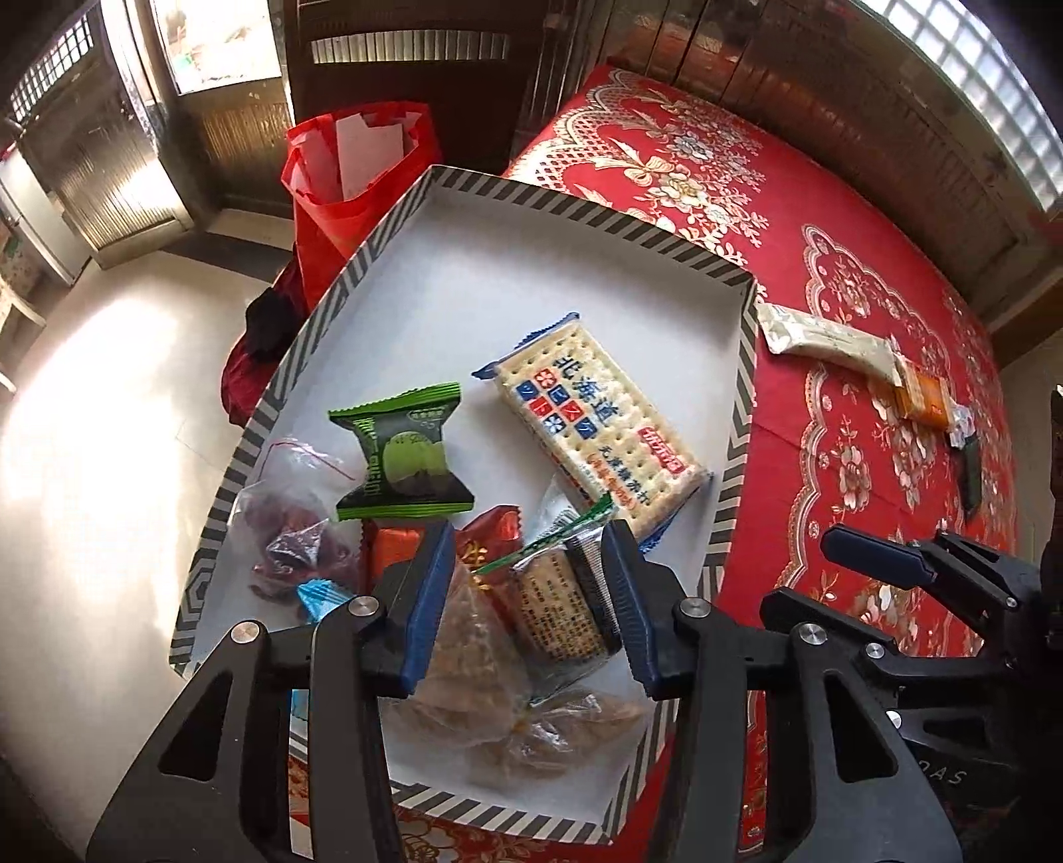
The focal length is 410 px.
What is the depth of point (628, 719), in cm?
14.3
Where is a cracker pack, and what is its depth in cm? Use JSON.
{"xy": [598, 425], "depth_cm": 19.2}
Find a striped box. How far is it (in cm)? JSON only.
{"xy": [743, 371], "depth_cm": 20.6}
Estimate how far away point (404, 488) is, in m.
0.167
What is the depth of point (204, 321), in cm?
104.2
